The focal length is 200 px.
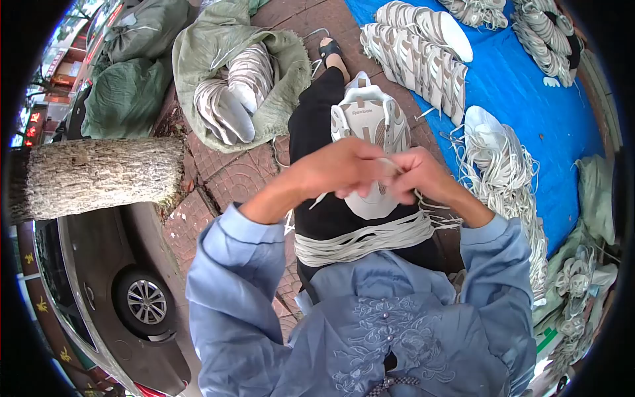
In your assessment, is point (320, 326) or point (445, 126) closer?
point (320, 326)

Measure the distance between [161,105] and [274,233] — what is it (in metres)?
1.310

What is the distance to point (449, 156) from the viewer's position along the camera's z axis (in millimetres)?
622

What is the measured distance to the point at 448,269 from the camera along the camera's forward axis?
2.190ft

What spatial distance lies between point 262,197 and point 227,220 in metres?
0.053

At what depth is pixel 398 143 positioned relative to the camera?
0.337 meters

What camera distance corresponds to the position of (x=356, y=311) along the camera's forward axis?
26.6 cm

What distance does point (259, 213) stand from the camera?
21.0 cm

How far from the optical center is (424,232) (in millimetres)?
342

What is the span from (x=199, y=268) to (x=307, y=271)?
0.786 ft

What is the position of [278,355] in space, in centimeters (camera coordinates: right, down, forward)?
(-4.9, 19.7, 19.2)

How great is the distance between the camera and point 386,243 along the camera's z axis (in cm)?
35.0

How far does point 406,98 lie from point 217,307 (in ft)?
2.640

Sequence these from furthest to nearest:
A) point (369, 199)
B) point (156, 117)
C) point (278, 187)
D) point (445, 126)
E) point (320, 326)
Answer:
point (156, 117)
point (445, 126)
point (369, 199)
point (320, 326)
point (278, 187)

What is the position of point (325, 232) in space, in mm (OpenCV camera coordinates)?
(14, 68, 395)

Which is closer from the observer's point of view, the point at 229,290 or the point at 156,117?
the point at 229,290

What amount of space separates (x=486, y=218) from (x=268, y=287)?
345 mm

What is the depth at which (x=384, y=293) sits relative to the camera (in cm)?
31.6

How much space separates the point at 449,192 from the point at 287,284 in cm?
81.7

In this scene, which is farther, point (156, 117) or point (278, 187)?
point (156, 117)

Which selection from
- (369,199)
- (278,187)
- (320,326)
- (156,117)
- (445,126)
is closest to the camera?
(278,187)

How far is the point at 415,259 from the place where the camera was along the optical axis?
70.3 centimetres

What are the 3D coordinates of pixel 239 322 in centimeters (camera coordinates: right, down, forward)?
(-10.0, 15.9, 20.8)
